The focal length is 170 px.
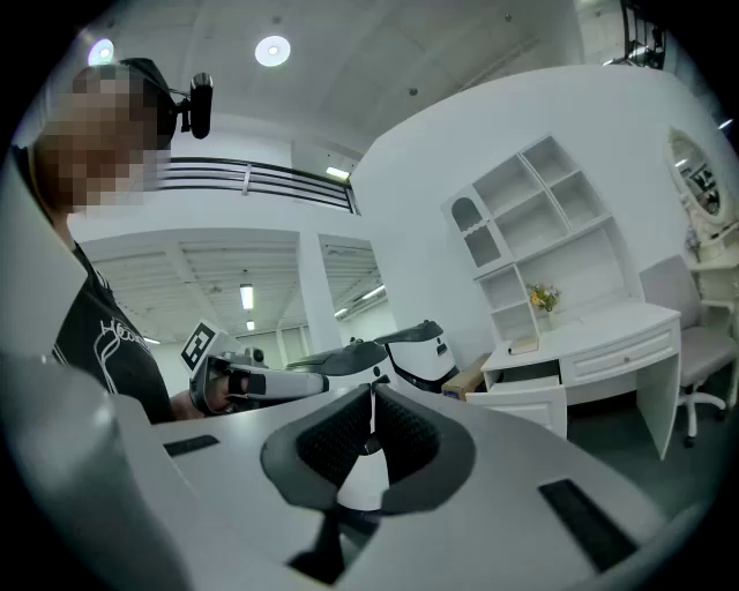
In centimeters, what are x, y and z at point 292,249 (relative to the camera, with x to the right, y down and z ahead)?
(-117.7, -69.4, 243.5)

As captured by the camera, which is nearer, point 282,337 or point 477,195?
point 477,195

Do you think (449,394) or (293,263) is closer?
(449,394)

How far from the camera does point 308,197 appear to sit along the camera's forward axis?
7.927 ft

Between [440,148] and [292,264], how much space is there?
2.679 m

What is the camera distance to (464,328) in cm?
149.5

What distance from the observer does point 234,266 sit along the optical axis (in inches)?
89.08

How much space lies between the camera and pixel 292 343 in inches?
230.95

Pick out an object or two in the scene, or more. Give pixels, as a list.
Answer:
- drawer (528, 395)

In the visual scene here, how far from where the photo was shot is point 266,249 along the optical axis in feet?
7.306

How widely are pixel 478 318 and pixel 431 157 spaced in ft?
5.767

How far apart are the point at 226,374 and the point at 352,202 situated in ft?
10.581

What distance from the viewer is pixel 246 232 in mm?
1561

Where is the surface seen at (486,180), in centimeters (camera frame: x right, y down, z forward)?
(89.7, -89.9, 106.0)

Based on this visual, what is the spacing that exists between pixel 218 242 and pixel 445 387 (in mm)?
2794

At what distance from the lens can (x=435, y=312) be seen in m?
1.734

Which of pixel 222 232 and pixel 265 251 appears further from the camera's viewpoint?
pixel 265 251

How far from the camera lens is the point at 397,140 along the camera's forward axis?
190.7 cm
